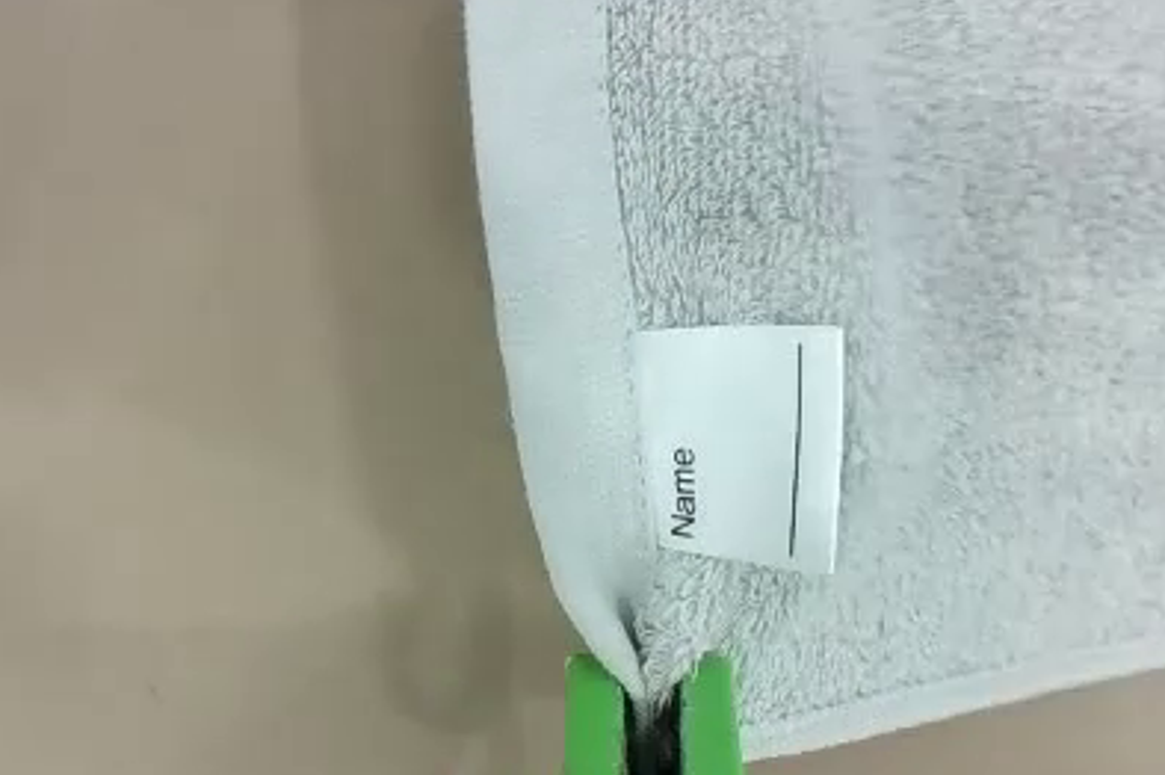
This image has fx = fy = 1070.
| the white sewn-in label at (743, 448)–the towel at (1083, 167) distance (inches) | 3 |
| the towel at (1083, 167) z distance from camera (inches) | 6 |
